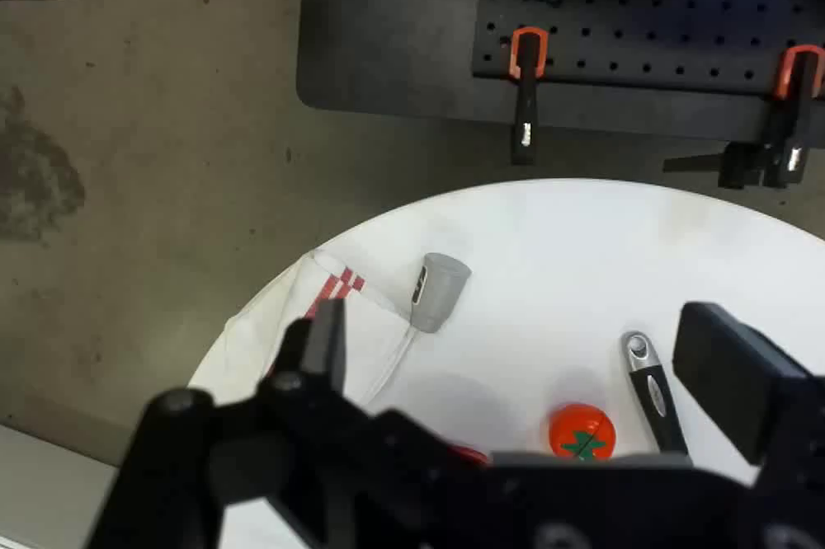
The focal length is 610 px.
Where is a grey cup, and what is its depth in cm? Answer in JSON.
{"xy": [440, 288], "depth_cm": 58.3}
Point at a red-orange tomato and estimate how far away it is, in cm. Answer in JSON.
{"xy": [581, 431], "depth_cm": 55.9}
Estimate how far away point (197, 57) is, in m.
1.40
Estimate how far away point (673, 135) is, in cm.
52.0
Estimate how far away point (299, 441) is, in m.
0.10
